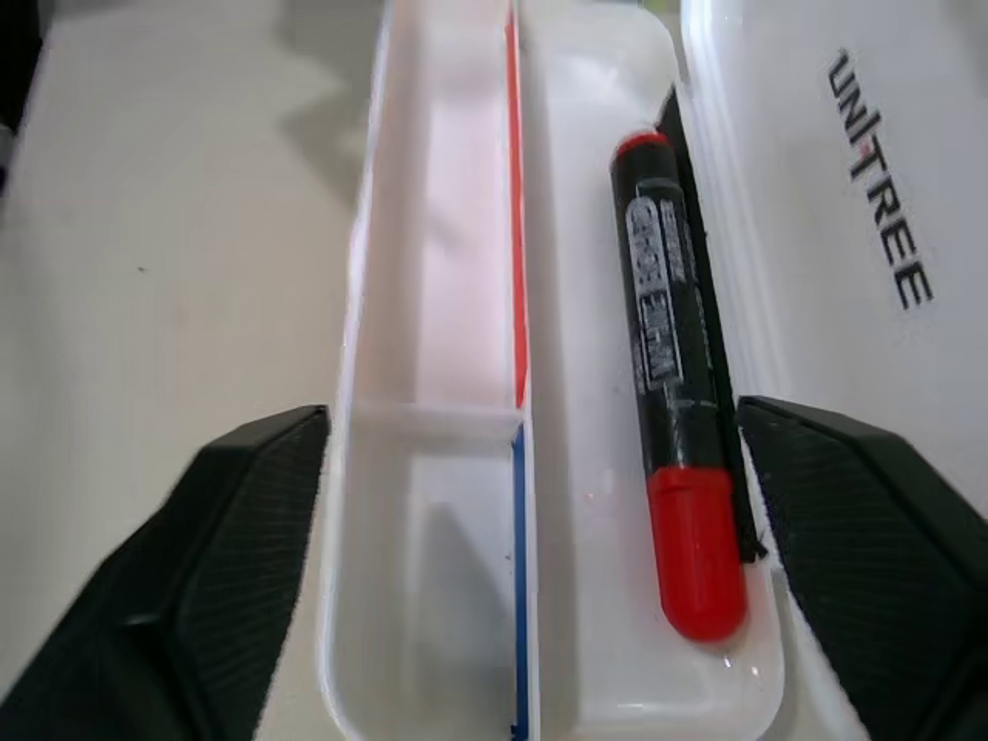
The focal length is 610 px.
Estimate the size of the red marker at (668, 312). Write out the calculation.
Actual size ~ 12.2 cm
Opposite edges: (647, 133), (708, 642)
Size in the image = sqrt((708 - 647)**2 + (642 - 133)**2) = 513 px
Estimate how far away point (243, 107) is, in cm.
19.0
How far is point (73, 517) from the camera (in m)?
0.137
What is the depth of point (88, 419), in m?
0.147
